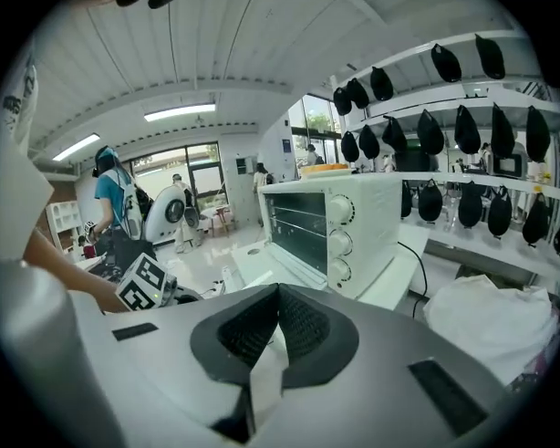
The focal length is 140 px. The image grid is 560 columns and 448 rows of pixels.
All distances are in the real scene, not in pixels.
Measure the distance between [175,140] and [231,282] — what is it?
14.315 feet

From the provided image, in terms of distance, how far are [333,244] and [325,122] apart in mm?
6204

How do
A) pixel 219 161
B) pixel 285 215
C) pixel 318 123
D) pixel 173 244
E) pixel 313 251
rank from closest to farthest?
pixel 313 251
pixel 285 215
pixel 173 244
pixel 219 161
pixel 318 123

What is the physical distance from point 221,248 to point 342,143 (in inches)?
103.85

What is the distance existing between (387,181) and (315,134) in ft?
18.113

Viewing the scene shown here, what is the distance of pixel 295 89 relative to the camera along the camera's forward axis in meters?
1.880

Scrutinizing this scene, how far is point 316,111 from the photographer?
4.338 meters

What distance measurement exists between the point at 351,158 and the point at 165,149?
14.596 feet

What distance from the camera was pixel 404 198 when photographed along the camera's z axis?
27.93 inches

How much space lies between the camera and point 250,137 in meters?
3.581

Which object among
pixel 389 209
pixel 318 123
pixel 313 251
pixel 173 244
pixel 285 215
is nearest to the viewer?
pixel 389 209

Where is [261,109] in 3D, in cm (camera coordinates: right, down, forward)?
(-45.3, -274.1, 271.6)

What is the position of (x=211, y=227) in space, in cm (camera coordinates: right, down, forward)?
(-171.0, 10.0, 322.7)

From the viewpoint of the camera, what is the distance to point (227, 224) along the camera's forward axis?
3.557m

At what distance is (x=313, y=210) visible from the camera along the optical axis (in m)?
0.337

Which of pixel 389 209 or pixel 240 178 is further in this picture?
pixel 240 178

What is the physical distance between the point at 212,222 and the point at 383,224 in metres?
3.426

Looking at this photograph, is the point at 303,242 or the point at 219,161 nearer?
the point at 303,242

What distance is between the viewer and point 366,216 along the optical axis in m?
0.211

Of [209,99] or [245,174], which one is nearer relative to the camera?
[209,99]

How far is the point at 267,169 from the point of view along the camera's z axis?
400.0 centimetres

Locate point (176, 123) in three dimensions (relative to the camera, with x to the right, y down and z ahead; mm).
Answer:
(-2477, -2364, 2353)

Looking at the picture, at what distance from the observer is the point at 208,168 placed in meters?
3.589
